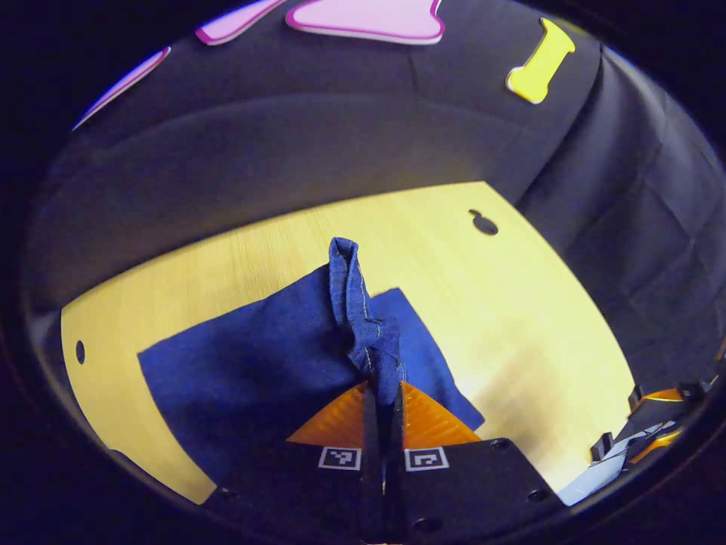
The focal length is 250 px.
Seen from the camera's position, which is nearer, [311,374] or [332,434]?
[332,434]

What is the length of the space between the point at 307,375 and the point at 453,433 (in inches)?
5.35

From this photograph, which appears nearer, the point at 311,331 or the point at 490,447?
the point at 490,447

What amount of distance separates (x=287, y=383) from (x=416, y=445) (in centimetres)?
14.1

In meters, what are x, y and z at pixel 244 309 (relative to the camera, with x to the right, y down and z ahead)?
(-0.116, 0.040, 0.214)

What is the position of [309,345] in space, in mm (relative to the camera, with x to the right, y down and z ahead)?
(-46, 69, 192)

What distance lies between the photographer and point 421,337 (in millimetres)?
238

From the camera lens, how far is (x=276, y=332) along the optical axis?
0.200 m

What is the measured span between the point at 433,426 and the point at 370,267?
244 millimetres

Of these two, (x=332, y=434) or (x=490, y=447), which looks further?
(x=332, y=434)

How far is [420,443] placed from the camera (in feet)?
0.218

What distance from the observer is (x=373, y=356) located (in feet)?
0.491

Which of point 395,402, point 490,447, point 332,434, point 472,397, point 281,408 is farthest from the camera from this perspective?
point 472,397

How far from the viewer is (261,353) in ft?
0.622

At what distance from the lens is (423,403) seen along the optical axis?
0.106 meters

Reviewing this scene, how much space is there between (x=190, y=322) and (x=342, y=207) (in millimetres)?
282

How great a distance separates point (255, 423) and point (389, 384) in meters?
0.129

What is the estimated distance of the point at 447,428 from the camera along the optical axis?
0.077m

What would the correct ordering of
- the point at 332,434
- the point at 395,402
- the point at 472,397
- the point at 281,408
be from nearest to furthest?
the point at 332,434 < the point at 395,402 < the point at 281,408 < the point at 472,397

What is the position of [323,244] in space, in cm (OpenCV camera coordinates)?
(-5.4, -4.3, 32.0)

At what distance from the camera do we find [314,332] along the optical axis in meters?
0.196

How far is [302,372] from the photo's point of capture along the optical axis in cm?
18.0

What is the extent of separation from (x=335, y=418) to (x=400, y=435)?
3.1 centimetres
